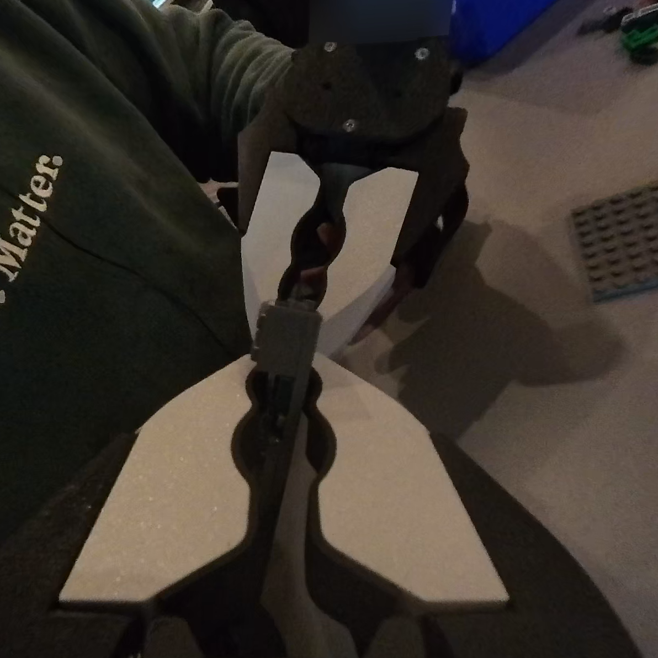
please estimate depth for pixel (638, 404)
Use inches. Around 7.6 in.
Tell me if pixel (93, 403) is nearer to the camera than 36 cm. Yep.
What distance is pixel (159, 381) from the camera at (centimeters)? It's roughly 25.5 cm from the lens.
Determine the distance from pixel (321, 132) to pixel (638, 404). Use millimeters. Best guess: 174 mm.
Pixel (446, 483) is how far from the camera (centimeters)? Its depth is about 8.2 cm.
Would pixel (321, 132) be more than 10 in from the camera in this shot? Nope.
